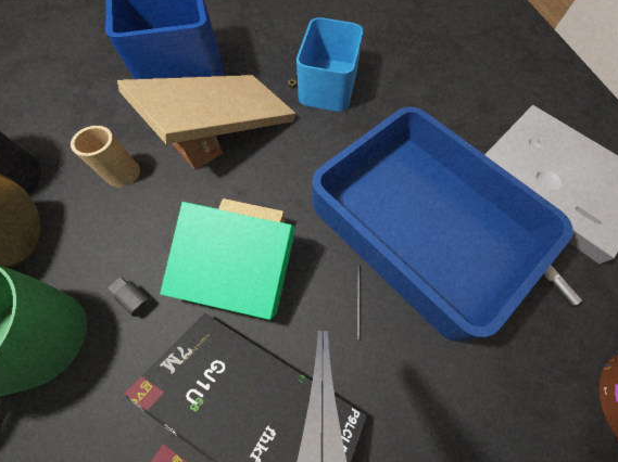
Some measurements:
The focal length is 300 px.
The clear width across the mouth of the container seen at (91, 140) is 30 millimeters.
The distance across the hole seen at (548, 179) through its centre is 27 millimeters.
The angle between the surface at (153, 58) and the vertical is 0 degrees.
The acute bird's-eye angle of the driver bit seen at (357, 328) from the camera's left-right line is 86 degrees.
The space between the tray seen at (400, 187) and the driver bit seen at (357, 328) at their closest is 8 millimeters.
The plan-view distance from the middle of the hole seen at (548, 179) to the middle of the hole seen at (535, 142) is 51 millimeters.
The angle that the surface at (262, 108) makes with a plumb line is 66 degrees.
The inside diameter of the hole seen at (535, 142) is 15 millimeters.
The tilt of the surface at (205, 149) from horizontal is 90 degrees.
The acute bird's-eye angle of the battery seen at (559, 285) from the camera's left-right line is 62 degrees.
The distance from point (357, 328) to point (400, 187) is 160 millimeters.
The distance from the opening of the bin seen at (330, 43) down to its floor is 49 millimeters.
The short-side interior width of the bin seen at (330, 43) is 61 millimeters.
